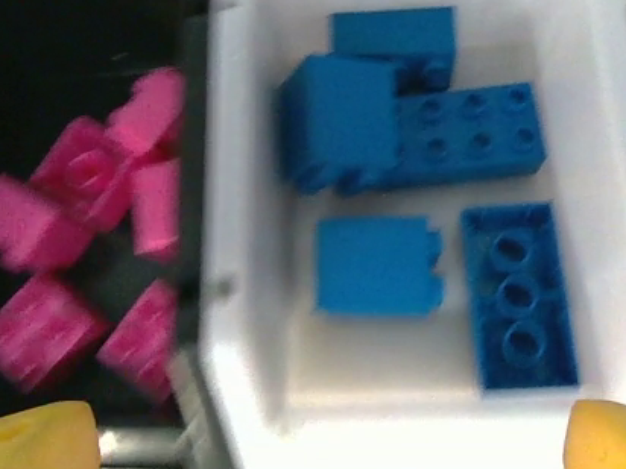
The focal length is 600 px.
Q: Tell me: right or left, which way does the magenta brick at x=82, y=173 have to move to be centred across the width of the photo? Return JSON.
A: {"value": "right"}
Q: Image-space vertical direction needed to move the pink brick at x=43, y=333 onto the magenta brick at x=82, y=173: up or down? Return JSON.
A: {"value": "up"}
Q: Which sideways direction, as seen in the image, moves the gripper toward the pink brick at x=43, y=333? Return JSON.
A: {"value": "left"}
